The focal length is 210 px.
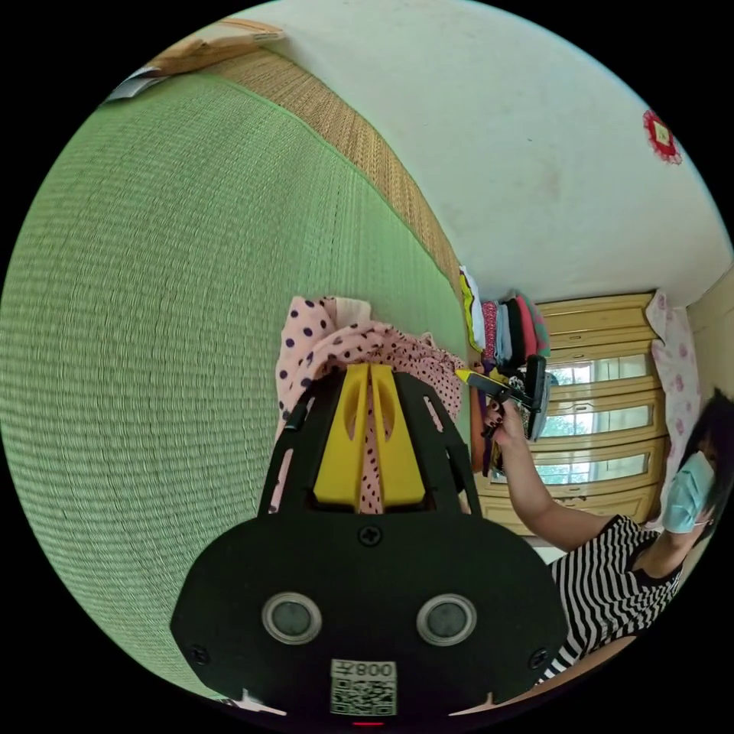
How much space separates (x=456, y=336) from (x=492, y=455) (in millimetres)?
476

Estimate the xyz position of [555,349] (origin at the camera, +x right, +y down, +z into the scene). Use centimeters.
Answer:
(129.2, -17.1, 117.4)

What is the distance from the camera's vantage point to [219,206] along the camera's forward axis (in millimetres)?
110

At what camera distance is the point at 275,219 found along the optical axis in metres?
0.153

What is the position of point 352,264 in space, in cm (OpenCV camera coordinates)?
(-2.2, -13.1, 24.0)

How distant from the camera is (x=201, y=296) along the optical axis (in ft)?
0.359

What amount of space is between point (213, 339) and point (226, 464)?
0.271 ft

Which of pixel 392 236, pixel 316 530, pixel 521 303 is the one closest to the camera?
pixel 316 530

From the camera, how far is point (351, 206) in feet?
0.796

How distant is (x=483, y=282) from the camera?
1.073 meters

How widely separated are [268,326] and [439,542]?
0.165 metres

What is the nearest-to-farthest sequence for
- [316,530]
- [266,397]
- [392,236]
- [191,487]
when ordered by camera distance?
[316,530] < [191,487] < [266,397] < [392,236]

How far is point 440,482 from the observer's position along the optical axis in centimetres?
6.5

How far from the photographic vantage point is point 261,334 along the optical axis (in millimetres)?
148

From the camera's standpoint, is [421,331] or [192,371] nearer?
[192,371]

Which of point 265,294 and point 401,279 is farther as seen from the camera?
point 401,279

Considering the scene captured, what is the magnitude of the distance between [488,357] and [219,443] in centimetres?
119.4

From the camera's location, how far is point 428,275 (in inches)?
18.81

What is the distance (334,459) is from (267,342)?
0.115 meters

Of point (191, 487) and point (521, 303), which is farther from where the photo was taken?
point (521, 303)

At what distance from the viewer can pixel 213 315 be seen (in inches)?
4.62

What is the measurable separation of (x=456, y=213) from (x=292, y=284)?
30.35 inches

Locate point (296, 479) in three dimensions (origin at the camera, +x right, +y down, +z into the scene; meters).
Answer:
(-0.025, 0.036, 0.066)
